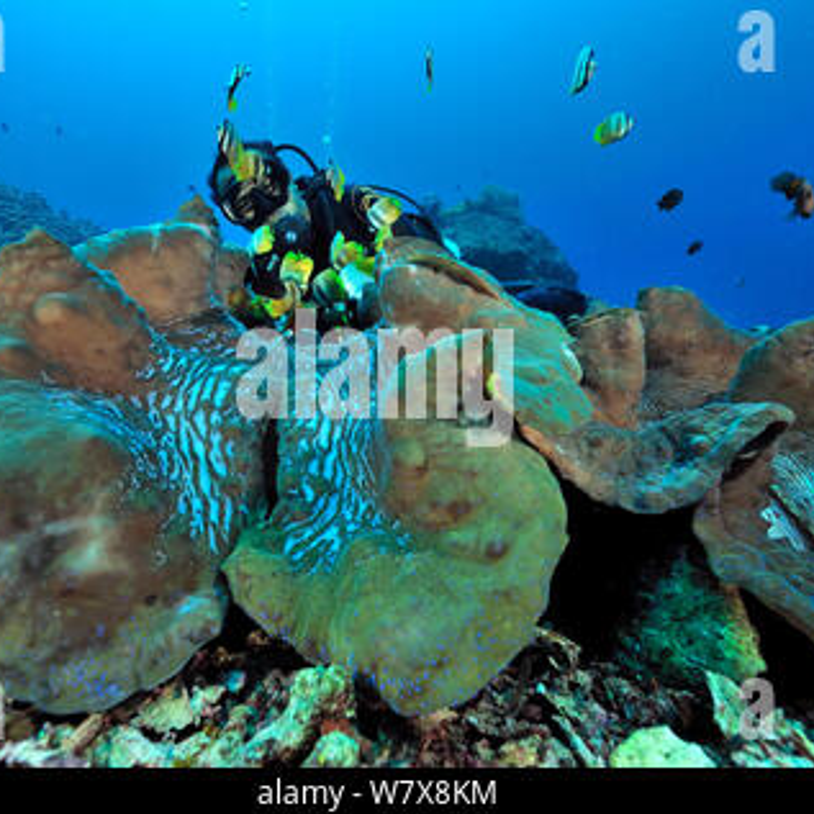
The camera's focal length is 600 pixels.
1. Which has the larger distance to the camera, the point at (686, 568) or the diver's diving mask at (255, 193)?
diver's diving mask at (255, 193)
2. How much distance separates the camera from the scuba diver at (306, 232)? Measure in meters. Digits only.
1.453
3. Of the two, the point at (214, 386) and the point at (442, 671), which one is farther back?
point at (214, 386)
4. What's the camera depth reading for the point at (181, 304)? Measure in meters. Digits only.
0.977
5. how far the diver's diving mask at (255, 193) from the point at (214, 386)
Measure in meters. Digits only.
0.655
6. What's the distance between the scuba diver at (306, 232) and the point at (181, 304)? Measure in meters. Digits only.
0.562
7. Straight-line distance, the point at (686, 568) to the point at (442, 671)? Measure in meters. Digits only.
0.302
